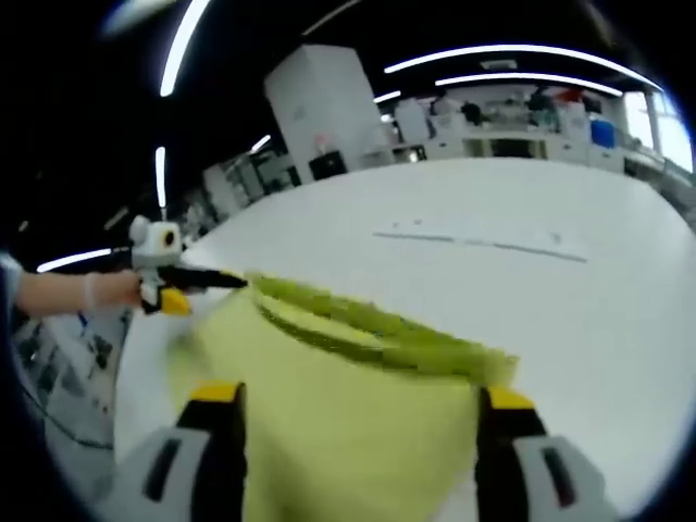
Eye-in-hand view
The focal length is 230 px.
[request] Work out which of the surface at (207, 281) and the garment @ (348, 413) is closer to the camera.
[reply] The garment @ (348, 413)
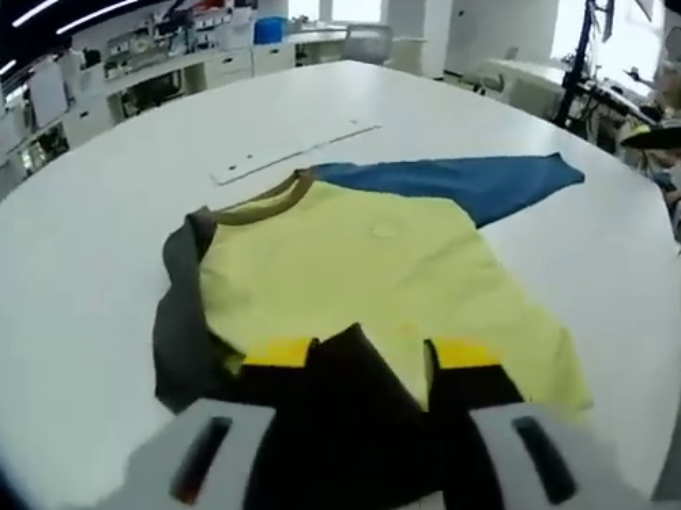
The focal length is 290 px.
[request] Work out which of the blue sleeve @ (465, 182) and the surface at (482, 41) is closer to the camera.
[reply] The blue sleeve @ (465, 182)
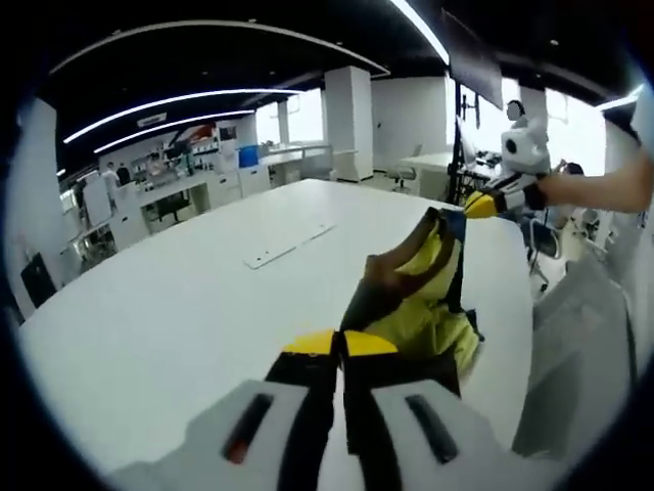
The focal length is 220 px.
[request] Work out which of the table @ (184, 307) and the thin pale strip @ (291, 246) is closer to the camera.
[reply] The table
